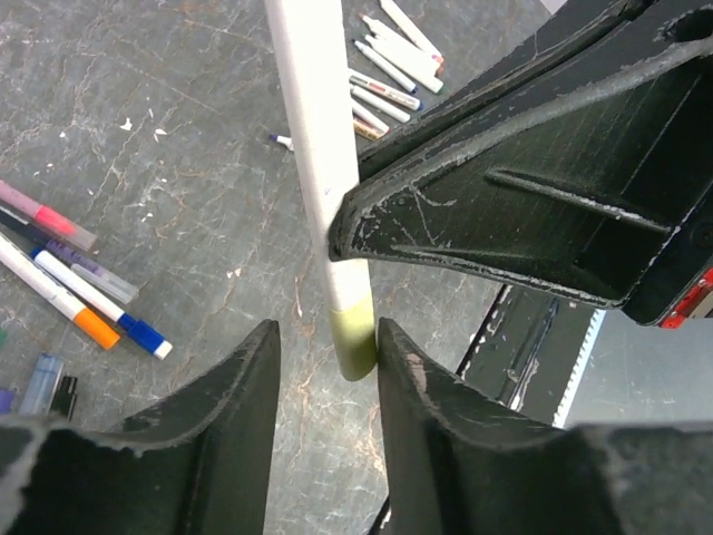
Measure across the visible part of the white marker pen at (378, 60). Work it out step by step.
Physical size ~ 8.3 cm
Edges: (354, 40), (415, 91)
Size in the image = sqrt((415 - 354)**2 + (91 - 40)**2) = 80 px
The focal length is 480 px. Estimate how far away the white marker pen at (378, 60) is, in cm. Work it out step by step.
Distance = focal length * physical size / size in the image = 480 * 8.3 / 80 = 49.8 cm
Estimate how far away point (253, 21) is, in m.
0.455
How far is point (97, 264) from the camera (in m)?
0.330
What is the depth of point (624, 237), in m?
0.122
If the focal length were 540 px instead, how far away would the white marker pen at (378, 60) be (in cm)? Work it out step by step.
Distance = focal length * physical size / size in the image = 540 * 8.3 / 80 = 56.0 cm
